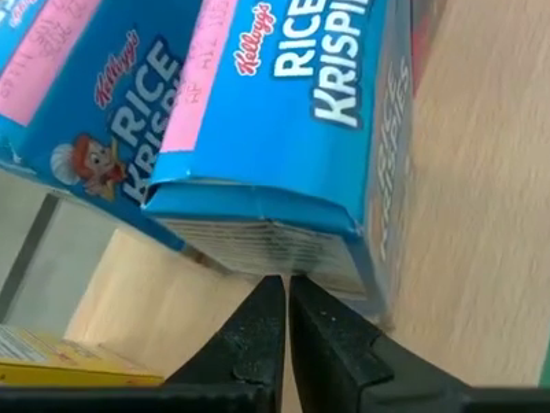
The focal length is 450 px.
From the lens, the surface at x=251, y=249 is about 9.3cm away.
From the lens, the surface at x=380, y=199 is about 9.3cm away.
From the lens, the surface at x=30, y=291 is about 137.7cm away.
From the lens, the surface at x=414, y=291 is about 17.7cm away.
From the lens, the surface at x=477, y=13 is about 21.5cm away.
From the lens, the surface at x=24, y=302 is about 136.8cm away.
